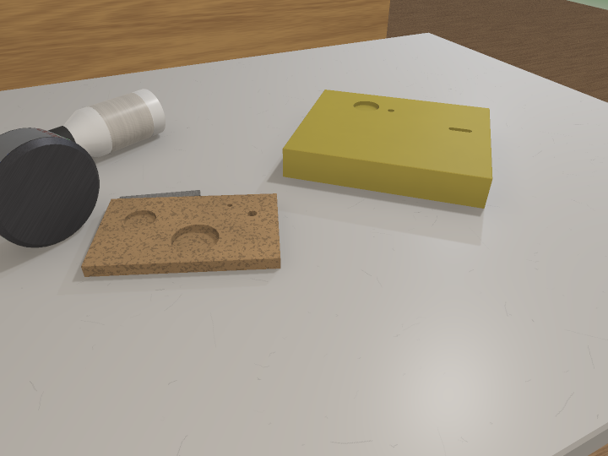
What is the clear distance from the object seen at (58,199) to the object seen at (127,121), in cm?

6.3 cm

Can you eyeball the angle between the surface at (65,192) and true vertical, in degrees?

0 degrees

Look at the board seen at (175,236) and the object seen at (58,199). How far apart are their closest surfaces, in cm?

0.9 cm

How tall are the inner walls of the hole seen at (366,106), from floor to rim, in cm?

0.4 cm

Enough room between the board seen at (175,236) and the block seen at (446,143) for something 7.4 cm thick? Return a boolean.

false

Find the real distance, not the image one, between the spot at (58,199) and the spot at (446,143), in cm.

33.5 cm

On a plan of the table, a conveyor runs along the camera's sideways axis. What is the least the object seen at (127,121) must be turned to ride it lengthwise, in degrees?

50 degrees

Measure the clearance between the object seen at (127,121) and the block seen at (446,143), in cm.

14.4 cm

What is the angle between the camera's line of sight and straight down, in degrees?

54 degrees

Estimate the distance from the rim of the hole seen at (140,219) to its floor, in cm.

0.4 cm

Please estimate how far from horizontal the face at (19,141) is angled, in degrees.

4 degrees

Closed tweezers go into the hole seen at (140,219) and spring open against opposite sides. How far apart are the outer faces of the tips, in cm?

2.5 cm

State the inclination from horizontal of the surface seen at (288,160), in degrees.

90 degrees

